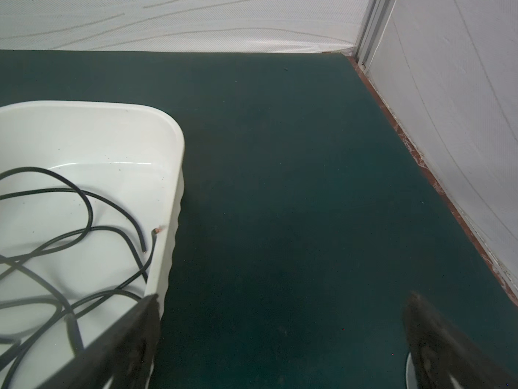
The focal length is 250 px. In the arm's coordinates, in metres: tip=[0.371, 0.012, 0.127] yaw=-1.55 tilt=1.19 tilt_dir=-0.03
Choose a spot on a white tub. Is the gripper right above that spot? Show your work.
White tub: pixel (114, 148)
Where the gripper would land: (257, 355)
Error right in the image ~ -0.158 m
Error up in the image ~ 0.158 m
Image right, in the arm's axes = (cos(yaw), sin(yaw)) = (cos(-1.55), sin(-1.55)) = (0.021, -1.000)
Image up, in the arm's axes = (-sin(yaw), cos(yaw)) = (1.000, 0.021)
Move = error right * image right + error up * image up = -0.158 * (0.021, -1.000) + 0.158 * (1.000, 0.021) = (0.155, 0.161) m
Target = tip + move = (0.371, 0.012) + (0.155, 0.161) = (0.526, 0.173) m
Length of the move = sqrt(0.155**2 + 0.161**2) = 0.223 m
Lined up (within 0.02 m)? 0.223 >= 0.02, so no
